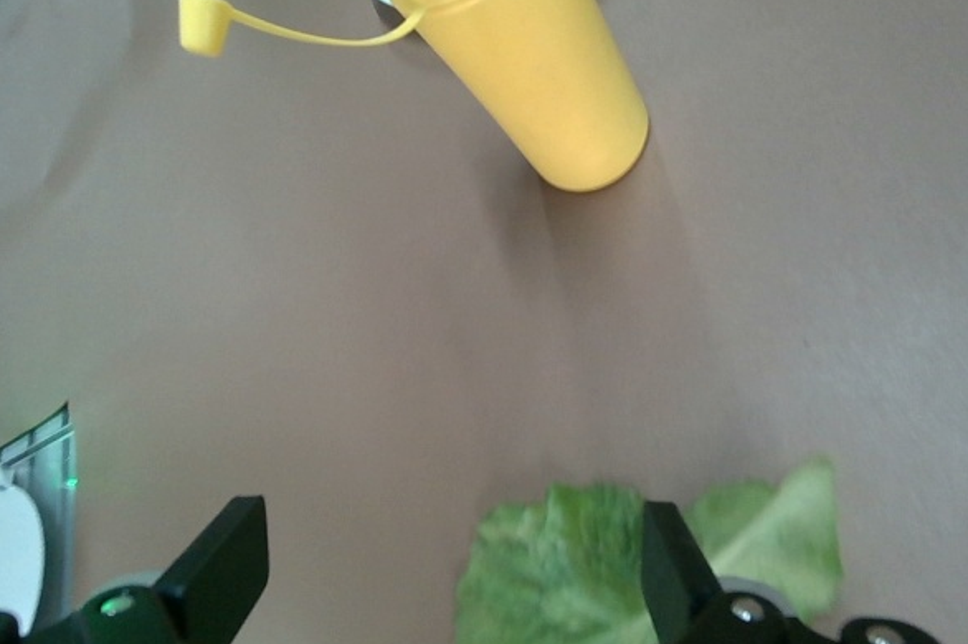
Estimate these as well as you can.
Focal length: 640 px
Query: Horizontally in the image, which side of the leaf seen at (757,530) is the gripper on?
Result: left
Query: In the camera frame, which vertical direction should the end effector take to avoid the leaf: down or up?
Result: up
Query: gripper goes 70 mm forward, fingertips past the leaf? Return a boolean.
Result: true
